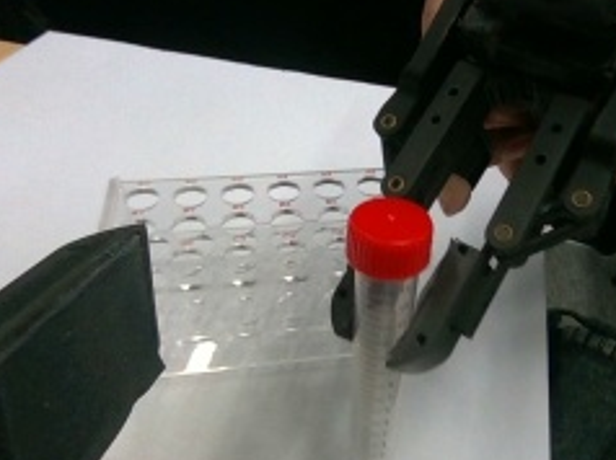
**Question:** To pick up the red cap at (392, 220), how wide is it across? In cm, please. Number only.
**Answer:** 2.0

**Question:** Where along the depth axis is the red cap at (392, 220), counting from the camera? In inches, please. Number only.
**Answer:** 5.4

